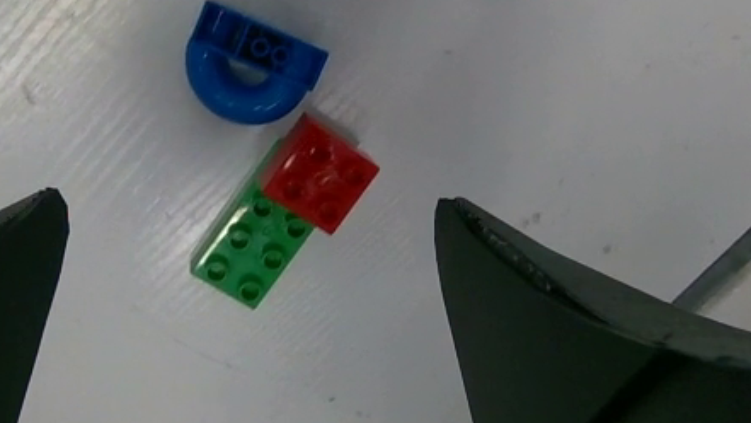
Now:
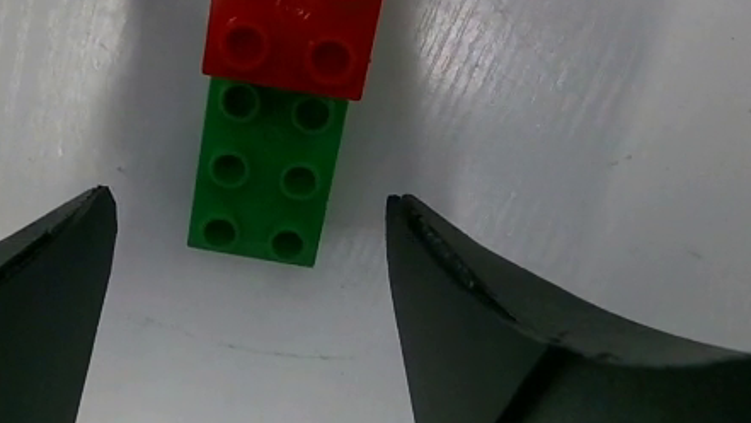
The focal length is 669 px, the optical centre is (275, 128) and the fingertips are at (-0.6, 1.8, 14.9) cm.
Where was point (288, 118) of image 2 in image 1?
[283, 226]
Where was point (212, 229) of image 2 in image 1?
[213, 269]
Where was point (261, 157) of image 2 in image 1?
[258, 240]
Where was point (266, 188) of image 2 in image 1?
[253, 257]
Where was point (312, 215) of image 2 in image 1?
[268, 281]
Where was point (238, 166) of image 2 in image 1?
[245, 241]
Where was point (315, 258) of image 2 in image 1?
[258, 305]
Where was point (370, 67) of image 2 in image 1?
[342, 222]
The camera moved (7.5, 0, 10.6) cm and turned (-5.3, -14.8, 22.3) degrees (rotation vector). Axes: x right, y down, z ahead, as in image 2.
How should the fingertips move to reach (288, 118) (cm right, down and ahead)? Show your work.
Same point in image 1: (283, 226)
Lens distortion: small
Corrected for the turn = (283, 226) rotated by (5.3, 14.8, -22.3) degrees = (482, 123)
Disparity in x = 482 − 288 = 194 px
Pixels from centre = 482 − 275 = 207 px
Depth = (focal length × move right − pixels from centre × move ahead) / disparity = (669 × 7.5 − 207 × 10.6) / 194 = (5017.5 − 2194.2) / 194 = 2823.3 / 194 = 14.6 cm
Right of the camera = (x − centre x) × depth / focal length = (288 − 275) × 14.6 / 669 = 0.3 cm
Down from the camera = (y − centre y) × depth / focal length = (118 − 128) × 14.6 / 669 = -0.2 cm
From the fingertips = (right, down, depth) − fingertips = (0.3, -0.2, 14.6) − (-0.6, 1.8, 14.9) = (0.9, -2.0, -0.3) cm
Is that point where the fingertips would close? maybe
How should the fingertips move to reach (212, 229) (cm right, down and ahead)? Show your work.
Same point in image 1: (213, 269)
Lens distortion: small
Corrected for the turn = (213, 269) rotated by (5.3, 14.8, -22.3) degrees = (429, 188)
Disparity in x = 429 − 212 = 217 px
Pixels from centre = 429 − 275 = 154 px
Depth = (focal length × move right − pixels from centre × move ahead) / disparity = (669 × 7.5 − 154 × 10.6) / 217 = (5017.5 − 1632.4) / 217 = 3385.1 / 217 = 15.6 cm
Right of the camera = (x − centre x) × depth / focal length = (212 − 275) × 15.6 / 669 = -1.5 cm
Down from the camera = (y − centre y) × depth / focal length = (229 − 128) × 15.6 / 669 = 2.4 cm
From the fingertips = (right, down, depth) − fingertips = (-1.5, 2.4, 15.6) − (-0.6, 1.8, 14.9) = (-0.9, 0.6, 0.7) cm
Is that point where the fingertips would close? yes
